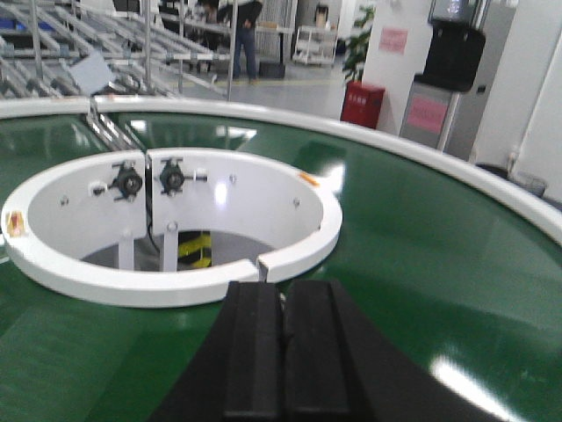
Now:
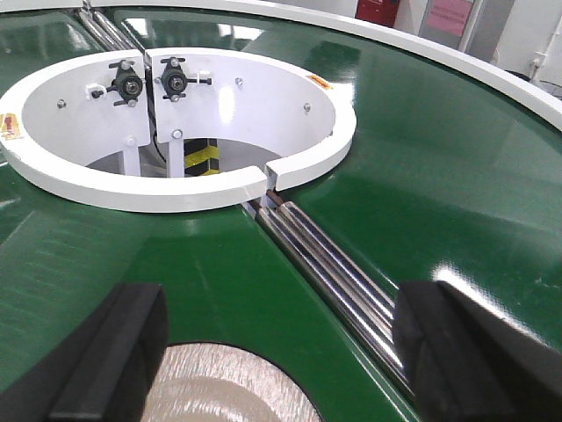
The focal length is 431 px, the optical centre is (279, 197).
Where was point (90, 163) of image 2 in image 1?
[86, 255]
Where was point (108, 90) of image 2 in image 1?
[109, 187]
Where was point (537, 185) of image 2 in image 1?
[518, 276]
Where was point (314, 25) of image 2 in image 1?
[302, 128]
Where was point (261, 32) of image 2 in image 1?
[253, 133]
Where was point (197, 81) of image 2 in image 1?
[193, 178]
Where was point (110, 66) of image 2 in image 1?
[113, 166]
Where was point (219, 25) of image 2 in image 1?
[215, 128]
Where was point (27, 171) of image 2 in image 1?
[28, 267]
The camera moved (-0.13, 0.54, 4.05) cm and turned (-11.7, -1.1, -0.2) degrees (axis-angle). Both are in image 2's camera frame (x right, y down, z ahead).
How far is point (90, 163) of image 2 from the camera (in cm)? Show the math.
In image 1: (86, 255)
Lens distortion: small
Corrected for the turn = (86, 255) rotated by (11.7, 1.1, 0.2) degrees = (97, 166)
Disparity in x = 97 − 90 = 7 px, too small to triangulate
Depth by eye ≈ 96.3 cm
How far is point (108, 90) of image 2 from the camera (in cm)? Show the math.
In image 1: (109, 187)
Lens distortion: small
Corrected for the turn = (109, 187) rotated by (11.7, 1.1, 0.2) degrees = (114, 97)
Disparity in y = 97 − 90 = 7 px, too small to triangulate
Depth by eye ≈ 94.8 cm
